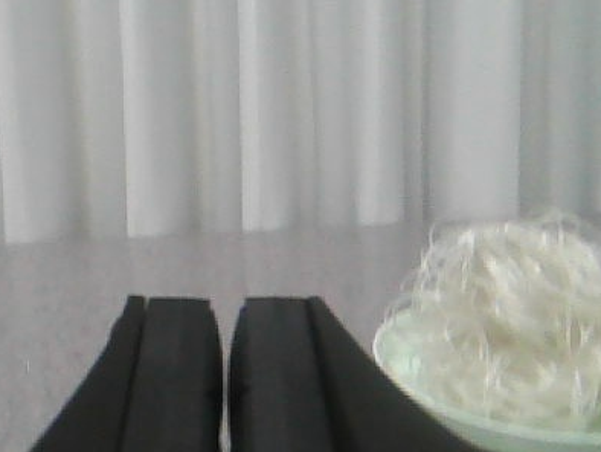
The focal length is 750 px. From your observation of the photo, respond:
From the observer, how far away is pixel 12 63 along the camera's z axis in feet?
2.46

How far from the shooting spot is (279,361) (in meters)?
0.10

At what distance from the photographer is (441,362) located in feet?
1.42

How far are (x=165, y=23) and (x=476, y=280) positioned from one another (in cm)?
47.7

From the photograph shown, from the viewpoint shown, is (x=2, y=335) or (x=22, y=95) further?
(x=22, y=95)

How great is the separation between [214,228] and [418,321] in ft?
1.34

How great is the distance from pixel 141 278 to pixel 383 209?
0.975 ft

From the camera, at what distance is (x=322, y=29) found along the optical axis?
792 millimetres

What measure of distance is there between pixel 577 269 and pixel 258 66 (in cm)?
45.2

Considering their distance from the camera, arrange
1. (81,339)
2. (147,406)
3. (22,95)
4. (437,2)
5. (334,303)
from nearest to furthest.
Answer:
1. (147,406)
2. (81,339)
3. (334,303)
4. (22,95)
5. (437,2)

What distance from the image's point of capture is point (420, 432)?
3.22 inches

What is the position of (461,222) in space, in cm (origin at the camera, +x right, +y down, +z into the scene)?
(17.7, -0.5, 85.5)

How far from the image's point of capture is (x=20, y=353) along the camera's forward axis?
1.670 ft

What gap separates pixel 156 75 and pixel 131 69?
0.03 metres

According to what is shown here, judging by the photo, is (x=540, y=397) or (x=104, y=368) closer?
(x=104, y=368)

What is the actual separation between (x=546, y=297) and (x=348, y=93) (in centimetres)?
44.6

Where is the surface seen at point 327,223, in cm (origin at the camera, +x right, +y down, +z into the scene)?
(3.0, -0.3, 85.0)

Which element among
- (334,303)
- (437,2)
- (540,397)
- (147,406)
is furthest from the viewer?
(437,2)

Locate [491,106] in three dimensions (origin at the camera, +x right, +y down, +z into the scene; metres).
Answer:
(0.206, -0.130, 0.828)

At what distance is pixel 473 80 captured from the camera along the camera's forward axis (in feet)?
2.70

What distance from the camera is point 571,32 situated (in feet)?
2.74

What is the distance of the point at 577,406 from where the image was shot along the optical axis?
0.40 metres

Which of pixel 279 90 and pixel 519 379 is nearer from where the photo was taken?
pixel 519 379
